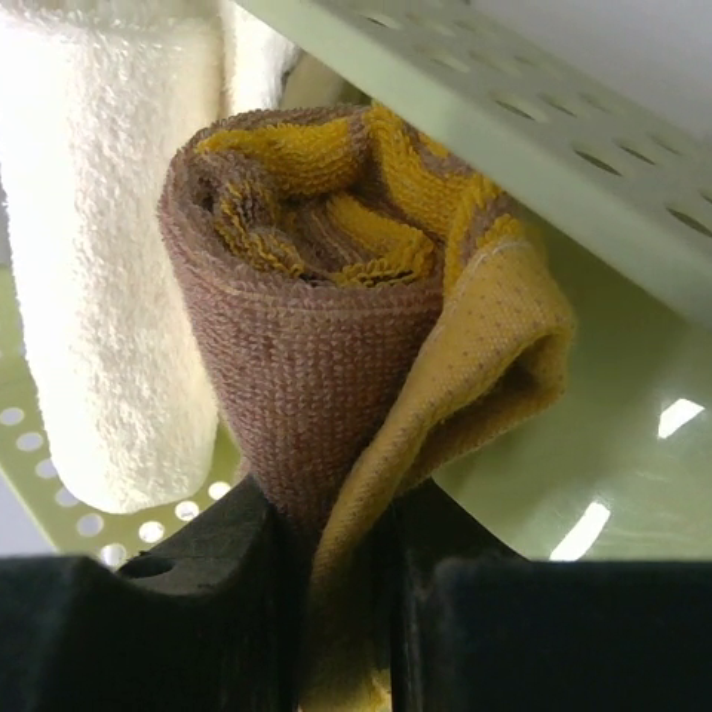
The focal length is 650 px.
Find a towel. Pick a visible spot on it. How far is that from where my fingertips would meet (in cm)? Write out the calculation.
Where the fingertips would meet: pixel (346, 440), depth: about 14.9 cm
Towel: pixel (377, 304), depth: about 8.2 cm
Ahead = object depth - fingertip depth = 8.2 - 14.9 = -6.7 cm
Right of the fingertips: about 0.7 cm
Down from the fingertips: about -2.5 cm
Straight-line distance = sqrt(ahead^2 + right^2 + down^2) = sqrt((-6.7)^2 + 0.7^2 + (-2.5)^2) = 7.2 cm
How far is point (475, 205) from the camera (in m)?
0.10
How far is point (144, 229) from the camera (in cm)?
16.3
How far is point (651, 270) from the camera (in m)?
0.07
